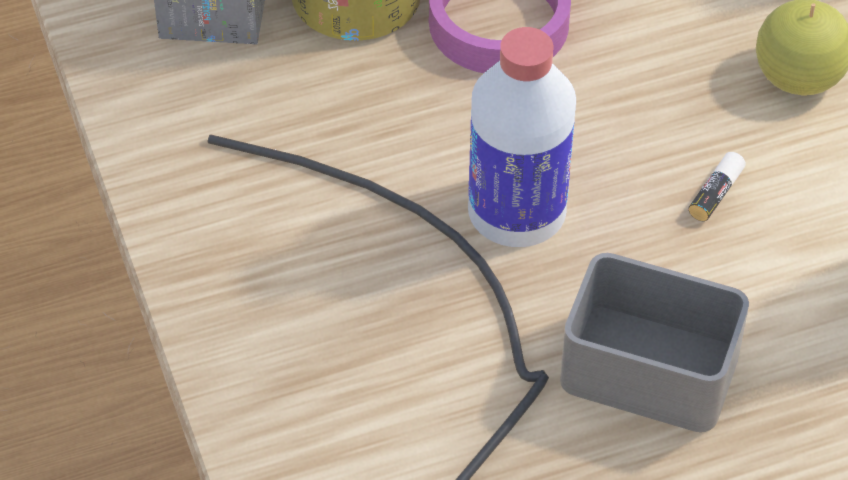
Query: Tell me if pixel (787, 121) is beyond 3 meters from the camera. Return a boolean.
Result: false
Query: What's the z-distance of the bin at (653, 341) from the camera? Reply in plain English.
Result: In this image, the depth of the bin at (653, 341) is roughly 1.32 meters.
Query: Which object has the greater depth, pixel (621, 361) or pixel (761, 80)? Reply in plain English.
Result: In terms of distance to the camera, between pixel (621, 361) and pixel (761, 80) the larger belongs to pixel (761, 80).
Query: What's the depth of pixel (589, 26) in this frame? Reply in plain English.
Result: The camera sees pixel (589, 26) at a depth of 1.48 meters.
